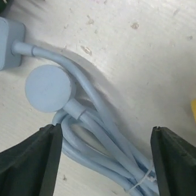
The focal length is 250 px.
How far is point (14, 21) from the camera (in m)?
0.198
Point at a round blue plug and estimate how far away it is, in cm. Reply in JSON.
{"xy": [47, 89], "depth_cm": 18.6}
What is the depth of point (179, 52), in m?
0.193
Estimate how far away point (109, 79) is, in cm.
21.0
